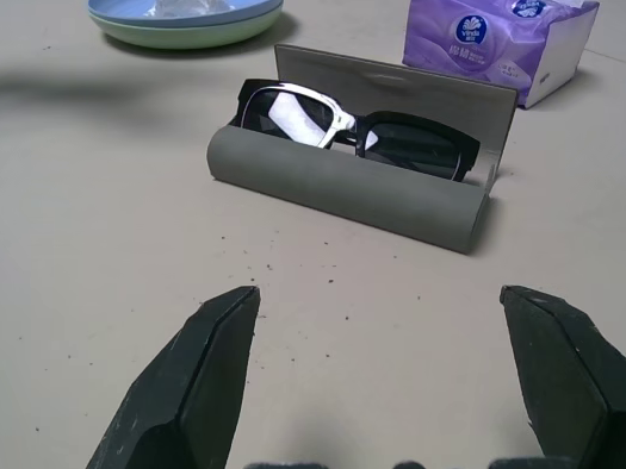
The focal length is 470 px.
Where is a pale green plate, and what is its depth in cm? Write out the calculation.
Location: (205, 37)
Opposite edges: (106, 33), (270, 25)
Apparent size = sqrt((270 - 106)^2 + (33 - 25)^2) = 164 px
Real size ≈ 14.8 cm
Depth = focal length * real size / apparent size = 470 * 14.8 / 164 = 42.4 cm
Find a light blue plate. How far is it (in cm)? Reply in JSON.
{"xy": [123, 2], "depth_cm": 47.0}
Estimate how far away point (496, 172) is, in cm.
28.0
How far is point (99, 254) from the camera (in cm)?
21.6
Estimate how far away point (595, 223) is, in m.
0.249
